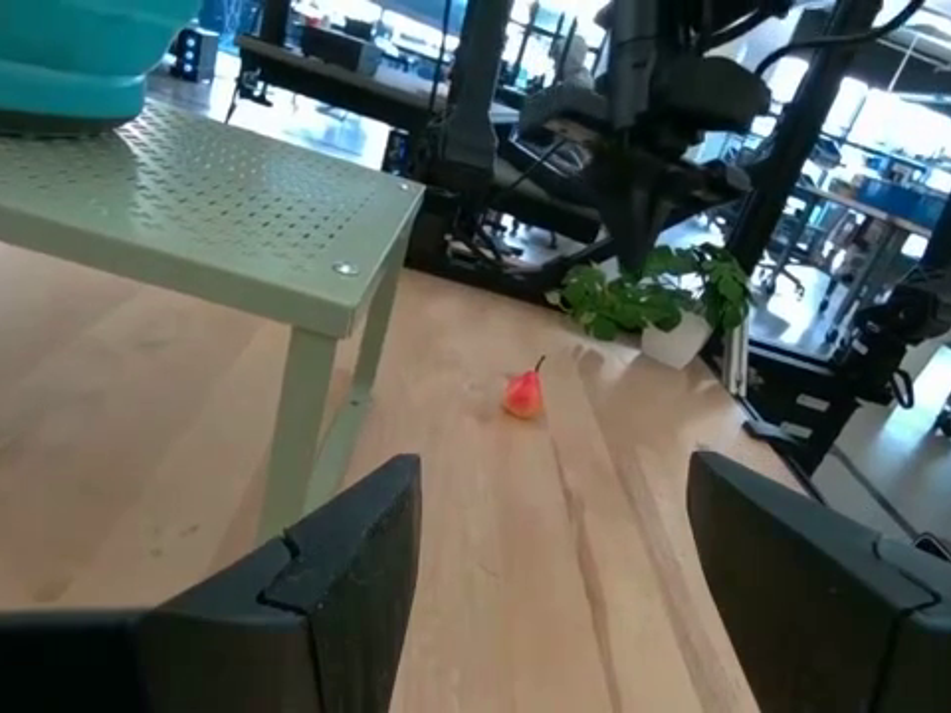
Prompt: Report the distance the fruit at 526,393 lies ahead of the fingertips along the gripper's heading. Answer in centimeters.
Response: 36.4

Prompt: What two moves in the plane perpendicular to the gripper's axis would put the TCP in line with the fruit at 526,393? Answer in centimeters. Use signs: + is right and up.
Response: [1.4, -13.6]

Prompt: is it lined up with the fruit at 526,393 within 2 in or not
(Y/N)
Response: N.

